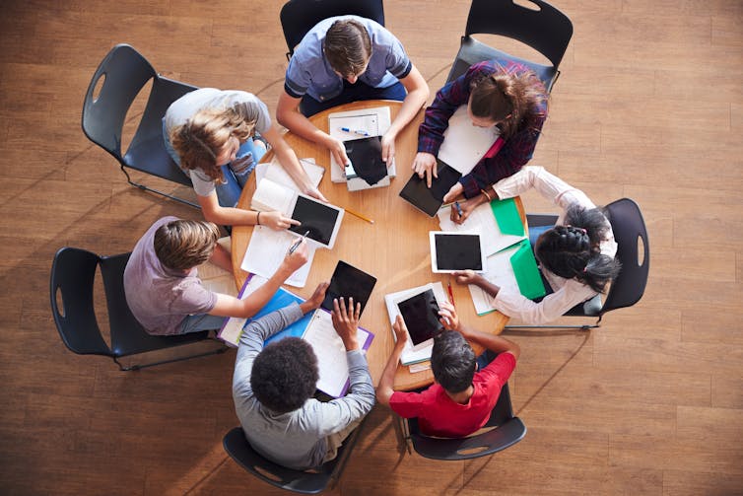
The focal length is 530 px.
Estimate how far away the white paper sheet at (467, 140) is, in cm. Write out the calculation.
Endpoints: (497, 128), (462, 176)
Actual size ≈ 25.7 cm
Size in the image = √((497 - 462)² + (176 - 128)²) = 59 px
Depth = focal length × actual size / size in the image = 530 × 25.7 / 59 = 230.9 cm
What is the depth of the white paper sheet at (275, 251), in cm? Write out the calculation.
Endpoints: (247, 245), (311, 265)
Actual size ≈ 27.4 cm
Size in the image = √((311 - 247)² + (265 - 245)²) = 67 px
Depth = focal length × actual size / size in the image = 530 × 27.4 / 67 = 216.7 cm
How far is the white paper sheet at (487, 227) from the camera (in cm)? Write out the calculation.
Endpoints: (440, 227), (521, 218)
Actual size ≈ 34.2 cm
Size in the image = √((521 - 440)² + (227 - 218)²) = 81 px
Depth = focal length × actual size / size in the image = 530 × 34.2 / 81 = 223.8 cm
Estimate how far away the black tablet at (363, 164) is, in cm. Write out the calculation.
Endpoints: (369, 136), (369, 186)
Actual size ≈ 20.8 cm
Size in the image = 186 - 136 = 50 px
Depth = focal length × actual size / size in the image = 530 × 20.8 / 50 = 220.5 cm
